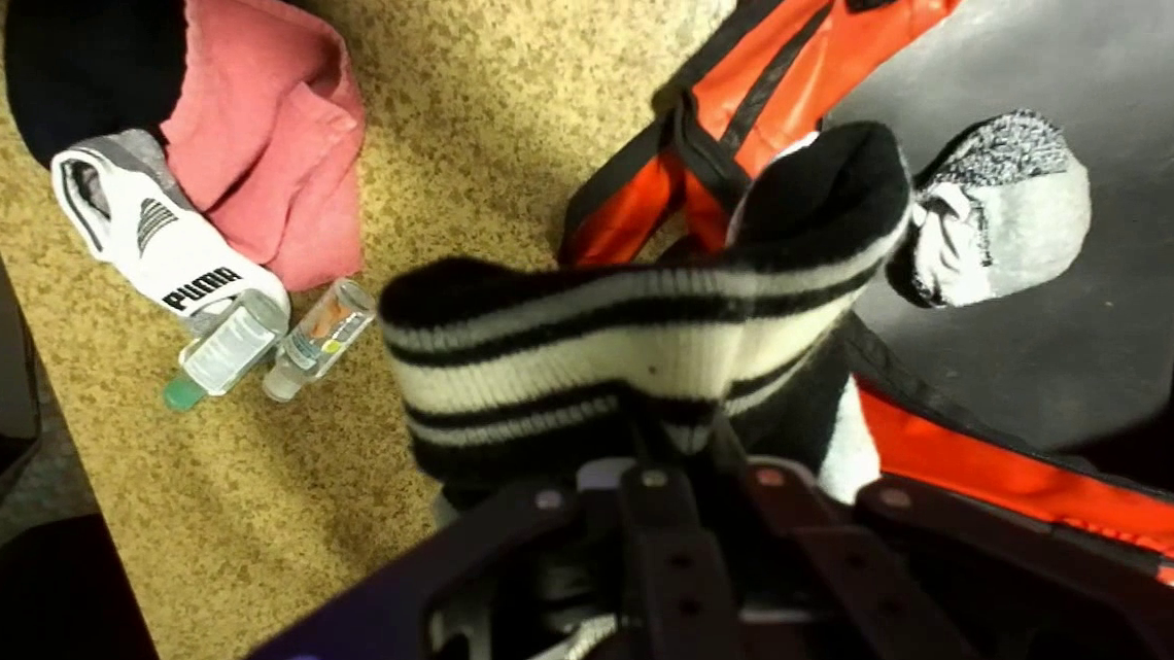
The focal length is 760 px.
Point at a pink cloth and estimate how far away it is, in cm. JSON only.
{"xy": [264, 127], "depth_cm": 44.5}
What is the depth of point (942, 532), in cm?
11.3
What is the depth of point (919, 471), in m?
0.354
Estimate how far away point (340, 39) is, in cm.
44.7
